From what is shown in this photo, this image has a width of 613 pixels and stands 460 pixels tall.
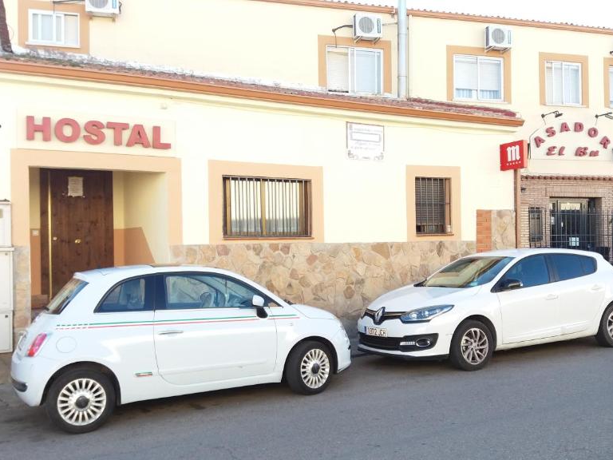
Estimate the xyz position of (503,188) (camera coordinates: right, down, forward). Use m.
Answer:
(3.95, -0.84, 12.68)

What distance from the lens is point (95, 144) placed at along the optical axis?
9424 millimetres

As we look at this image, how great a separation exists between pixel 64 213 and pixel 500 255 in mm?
7362

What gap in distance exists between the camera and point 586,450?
4.95 m

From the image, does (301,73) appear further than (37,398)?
Yes

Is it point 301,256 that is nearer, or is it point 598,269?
point 598,269

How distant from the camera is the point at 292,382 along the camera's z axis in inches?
279

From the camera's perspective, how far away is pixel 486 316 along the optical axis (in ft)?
26.5

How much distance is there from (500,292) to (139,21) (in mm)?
11527

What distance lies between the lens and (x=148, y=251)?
424 inches

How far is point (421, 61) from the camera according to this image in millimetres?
17101

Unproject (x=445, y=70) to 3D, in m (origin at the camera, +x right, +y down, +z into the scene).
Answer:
(3.80, -4.35, 17.31)

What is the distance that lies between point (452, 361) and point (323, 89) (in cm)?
678

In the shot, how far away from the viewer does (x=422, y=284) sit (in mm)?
9293

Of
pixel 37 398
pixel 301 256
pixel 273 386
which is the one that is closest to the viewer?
pixel 37 398

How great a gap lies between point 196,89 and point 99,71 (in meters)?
1.46

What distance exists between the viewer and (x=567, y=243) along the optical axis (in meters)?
17.1

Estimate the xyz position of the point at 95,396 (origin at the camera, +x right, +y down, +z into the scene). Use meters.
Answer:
(-1.98, 1.56, 6.14)

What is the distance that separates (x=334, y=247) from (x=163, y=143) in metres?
3.41

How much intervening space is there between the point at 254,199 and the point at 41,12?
27.8 ft

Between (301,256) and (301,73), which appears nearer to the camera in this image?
(301,256)

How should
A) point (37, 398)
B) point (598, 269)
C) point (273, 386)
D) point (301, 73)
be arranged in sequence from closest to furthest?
point (37, 398)
point (273, 386)
point (598, 269)
point (301, 73)

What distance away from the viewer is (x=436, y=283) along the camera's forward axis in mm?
9103
